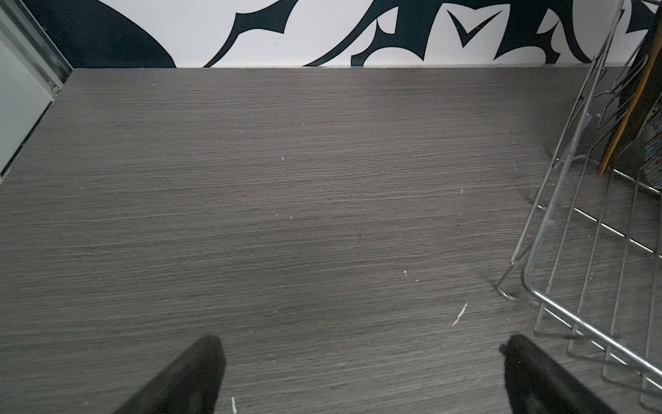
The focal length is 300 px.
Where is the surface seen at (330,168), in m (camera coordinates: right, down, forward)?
(0.002, -0.042, 0.330)

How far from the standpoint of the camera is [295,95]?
392mm

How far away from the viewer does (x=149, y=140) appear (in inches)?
13.76

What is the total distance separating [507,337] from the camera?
242mm

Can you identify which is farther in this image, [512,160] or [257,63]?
[257,63]

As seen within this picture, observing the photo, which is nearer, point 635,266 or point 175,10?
point 635,266

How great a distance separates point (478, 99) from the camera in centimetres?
39.2

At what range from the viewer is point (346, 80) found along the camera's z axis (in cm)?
41.0

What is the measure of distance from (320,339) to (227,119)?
0.261 m

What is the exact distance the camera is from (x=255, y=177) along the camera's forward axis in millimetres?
323

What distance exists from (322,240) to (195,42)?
34.2 cm

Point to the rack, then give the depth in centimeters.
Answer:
(612, 299), 25.1 centimeters

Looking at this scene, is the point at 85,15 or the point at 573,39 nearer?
the point at 85,15

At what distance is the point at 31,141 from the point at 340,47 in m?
0.386

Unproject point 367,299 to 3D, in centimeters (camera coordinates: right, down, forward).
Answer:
(3.3, 7.4, 26.0)

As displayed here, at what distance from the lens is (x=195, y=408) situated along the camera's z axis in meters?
0.091

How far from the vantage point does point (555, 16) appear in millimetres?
410

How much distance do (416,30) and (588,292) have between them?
38.1 centimetres
